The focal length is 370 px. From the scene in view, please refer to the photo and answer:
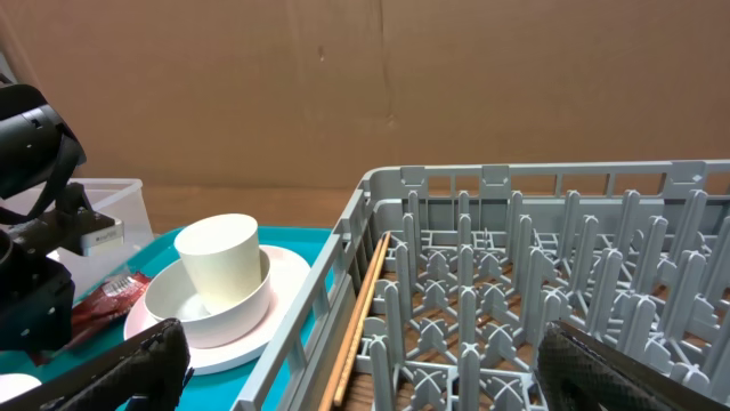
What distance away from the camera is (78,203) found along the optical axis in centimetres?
33.6

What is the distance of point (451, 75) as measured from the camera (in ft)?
1.774

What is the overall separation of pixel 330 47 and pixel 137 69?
38.7 centimetres

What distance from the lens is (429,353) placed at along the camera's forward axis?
308mm

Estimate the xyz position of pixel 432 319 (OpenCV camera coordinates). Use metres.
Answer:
(0.066, 0.107, 0.345)

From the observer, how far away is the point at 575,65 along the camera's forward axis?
49.2 cm

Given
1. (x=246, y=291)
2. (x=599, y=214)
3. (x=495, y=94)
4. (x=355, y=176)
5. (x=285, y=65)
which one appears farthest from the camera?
(x=355, y=176)

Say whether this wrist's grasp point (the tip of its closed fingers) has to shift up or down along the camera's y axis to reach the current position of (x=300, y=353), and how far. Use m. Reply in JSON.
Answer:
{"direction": "down", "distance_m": 0.061}

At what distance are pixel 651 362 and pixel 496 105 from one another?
38.2 cm

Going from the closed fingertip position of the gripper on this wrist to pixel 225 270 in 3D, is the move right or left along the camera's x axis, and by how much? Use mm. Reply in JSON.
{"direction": "left", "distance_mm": 123}

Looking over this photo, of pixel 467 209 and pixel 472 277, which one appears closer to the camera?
pixel 472 277

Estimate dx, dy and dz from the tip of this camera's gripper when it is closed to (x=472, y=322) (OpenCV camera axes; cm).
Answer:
(8.0, 5.0, 17.1)

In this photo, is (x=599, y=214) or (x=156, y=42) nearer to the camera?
(x=599, y=214)

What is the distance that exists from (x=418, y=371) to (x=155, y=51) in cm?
68.7

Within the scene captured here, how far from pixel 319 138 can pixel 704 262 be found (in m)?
0.518

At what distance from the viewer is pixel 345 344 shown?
303mm

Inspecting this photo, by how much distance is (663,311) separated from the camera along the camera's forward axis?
0.316 metres

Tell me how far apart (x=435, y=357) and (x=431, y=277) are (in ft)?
0.314

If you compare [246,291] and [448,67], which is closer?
[246,291]

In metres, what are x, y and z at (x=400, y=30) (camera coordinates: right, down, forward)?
(0.056, -0.250, 0.531)

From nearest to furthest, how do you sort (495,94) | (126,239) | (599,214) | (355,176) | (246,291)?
(246,291)
(599,214)
(126,239)
(495,94)
(355,176)

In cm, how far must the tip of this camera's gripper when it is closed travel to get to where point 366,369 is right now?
23.0

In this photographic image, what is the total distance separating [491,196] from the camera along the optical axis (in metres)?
0.434

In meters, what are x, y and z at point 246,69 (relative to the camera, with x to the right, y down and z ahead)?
(-0.194, -0.227, 0.622)

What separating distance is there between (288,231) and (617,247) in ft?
1.282

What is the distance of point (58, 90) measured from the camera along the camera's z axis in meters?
0.758

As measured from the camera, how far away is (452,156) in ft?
1.948
